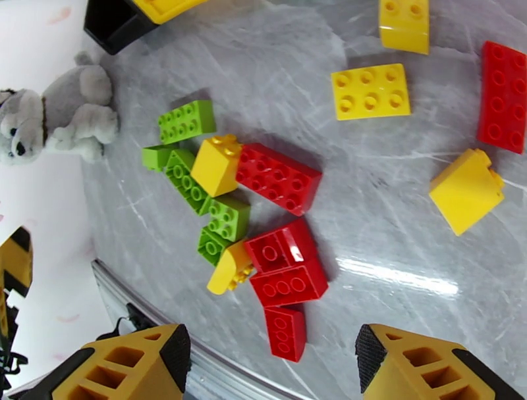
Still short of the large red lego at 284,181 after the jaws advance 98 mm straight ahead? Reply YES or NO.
YES
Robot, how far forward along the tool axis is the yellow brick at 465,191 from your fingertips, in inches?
about 2.2 in
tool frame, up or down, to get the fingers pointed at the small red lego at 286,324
down
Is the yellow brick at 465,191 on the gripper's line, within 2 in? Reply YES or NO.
NO
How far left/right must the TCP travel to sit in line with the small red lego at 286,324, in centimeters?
1.1 cm right
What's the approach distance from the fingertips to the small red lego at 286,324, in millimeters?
about 101 mm
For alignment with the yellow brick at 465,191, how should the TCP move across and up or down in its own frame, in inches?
4.1 in right; 1.3 in up
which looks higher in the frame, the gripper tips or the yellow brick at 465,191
the yellow brick at 465,191
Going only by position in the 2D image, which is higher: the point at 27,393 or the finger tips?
the finger tips
